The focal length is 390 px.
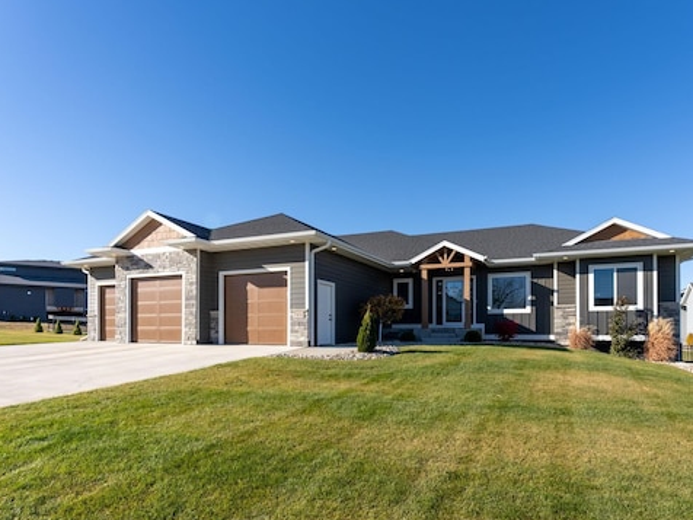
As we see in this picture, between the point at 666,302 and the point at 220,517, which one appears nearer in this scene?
the point at 220,517

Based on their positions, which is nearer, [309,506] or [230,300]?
[309,506]

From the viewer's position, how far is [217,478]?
3.34 m

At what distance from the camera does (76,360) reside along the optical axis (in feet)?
33.2

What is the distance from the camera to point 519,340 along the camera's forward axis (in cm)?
1456

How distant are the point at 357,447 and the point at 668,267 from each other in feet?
44.1

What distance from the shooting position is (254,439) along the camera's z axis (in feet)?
13.7

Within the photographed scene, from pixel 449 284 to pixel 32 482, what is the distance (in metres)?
14.6

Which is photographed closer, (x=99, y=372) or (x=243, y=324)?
(x=99, y=372)

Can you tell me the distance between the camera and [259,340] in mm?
13063

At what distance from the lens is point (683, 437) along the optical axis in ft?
13.6

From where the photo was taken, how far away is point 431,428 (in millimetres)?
4447

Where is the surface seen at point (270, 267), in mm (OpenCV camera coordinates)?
(-2440, 272, 13020)

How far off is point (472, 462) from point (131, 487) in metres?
2.93

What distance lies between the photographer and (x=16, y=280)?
38668 mm

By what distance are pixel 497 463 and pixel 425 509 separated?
1.07 m

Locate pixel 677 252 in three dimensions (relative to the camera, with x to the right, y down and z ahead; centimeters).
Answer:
(1080, -22, 1187)

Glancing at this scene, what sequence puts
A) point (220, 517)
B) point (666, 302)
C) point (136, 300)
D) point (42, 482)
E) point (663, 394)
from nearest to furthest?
point (220, 517), point (42, 482), point (663, 394), point (666, 302), point (136, 300)

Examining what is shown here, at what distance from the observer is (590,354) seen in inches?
414

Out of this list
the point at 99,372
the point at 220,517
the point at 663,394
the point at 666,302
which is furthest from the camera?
the point at 666,302

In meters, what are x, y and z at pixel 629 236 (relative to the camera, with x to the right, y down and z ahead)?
(9.93, -0.80, 12.91)

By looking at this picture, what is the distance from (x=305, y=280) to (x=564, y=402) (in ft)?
27.0

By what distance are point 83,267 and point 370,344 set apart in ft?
48.5
